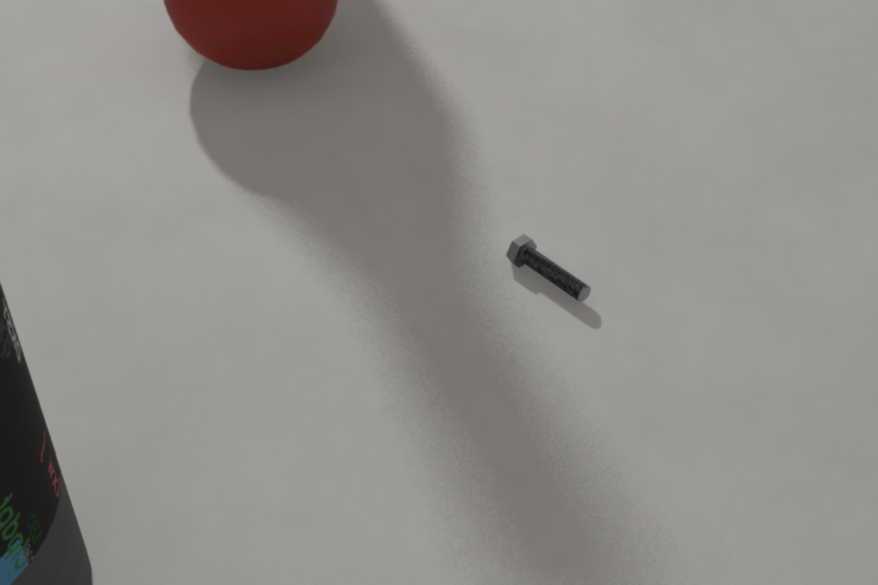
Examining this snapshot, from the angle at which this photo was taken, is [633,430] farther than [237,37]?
No

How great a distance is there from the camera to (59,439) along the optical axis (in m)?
0.36

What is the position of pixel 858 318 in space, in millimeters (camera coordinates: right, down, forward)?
(132, 8, 392)

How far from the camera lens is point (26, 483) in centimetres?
26.9

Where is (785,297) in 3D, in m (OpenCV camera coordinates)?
(0.111, 0.002, 0.399)

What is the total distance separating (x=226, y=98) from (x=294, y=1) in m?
0.05

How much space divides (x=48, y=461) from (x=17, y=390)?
0.03m

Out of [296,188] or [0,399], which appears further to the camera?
[296,188]

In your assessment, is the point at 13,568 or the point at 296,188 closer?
the point at 13,568

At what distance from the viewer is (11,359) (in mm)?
258

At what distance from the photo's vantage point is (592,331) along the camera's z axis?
0.39 metres

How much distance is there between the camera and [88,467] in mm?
348

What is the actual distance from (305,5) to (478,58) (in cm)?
7.8

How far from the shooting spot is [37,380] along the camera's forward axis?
372 mm

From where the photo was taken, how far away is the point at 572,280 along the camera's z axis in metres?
0.39

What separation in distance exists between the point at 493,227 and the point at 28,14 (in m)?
0.24

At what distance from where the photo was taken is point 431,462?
34.9 cm
